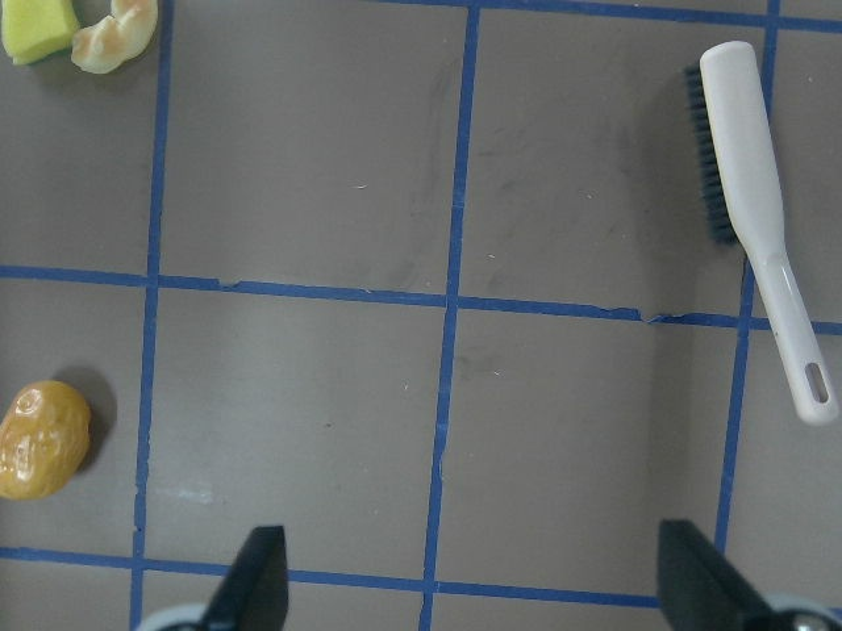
- Which way, left or right, is the correct direction to pan the camera to centre the potato?
(A) left
(B) right
- A
- If a scanner bar swept this photo starting at its right side, which would it pass over sooner, the handle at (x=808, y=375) or the potato?
(A) the potato
(B) the handle
- B
